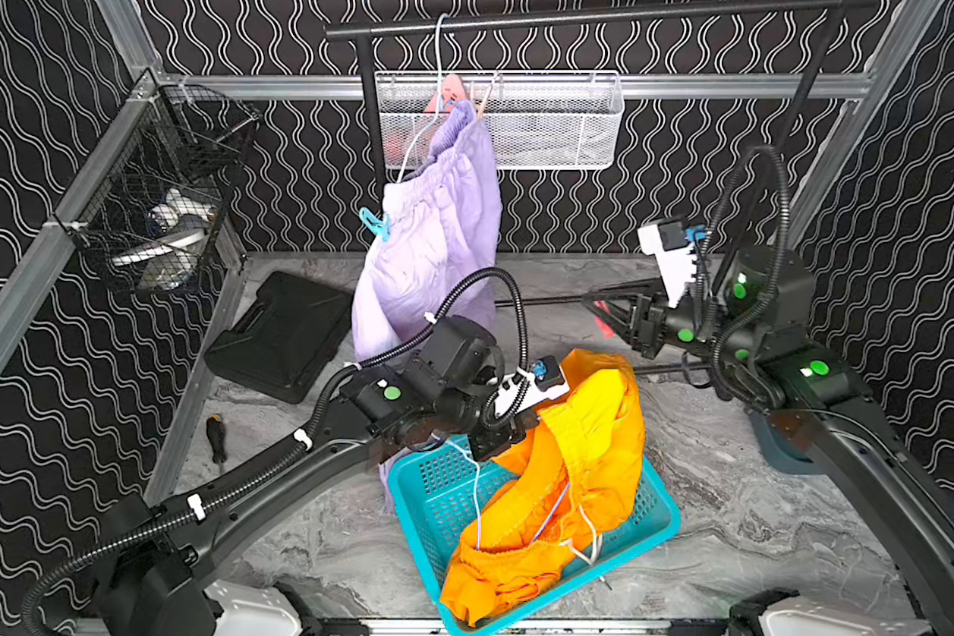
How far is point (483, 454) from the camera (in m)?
0.662
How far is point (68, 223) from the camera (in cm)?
71.4
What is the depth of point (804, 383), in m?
0.506
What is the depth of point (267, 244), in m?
1.255
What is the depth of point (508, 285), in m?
0.616
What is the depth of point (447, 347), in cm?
57.2
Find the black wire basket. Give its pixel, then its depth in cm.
(152, 219), 85.8 cm
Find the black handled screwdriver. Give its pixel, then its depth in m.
(215, 428), 0.959 m
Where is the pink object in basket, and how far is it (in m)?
(453, 89), 0.901 m
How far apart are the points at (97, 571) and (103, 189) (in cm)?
54.1
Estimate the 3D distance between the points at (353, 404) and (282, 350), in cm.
52.8
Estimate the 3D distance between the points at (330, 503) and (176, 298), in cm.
48.3
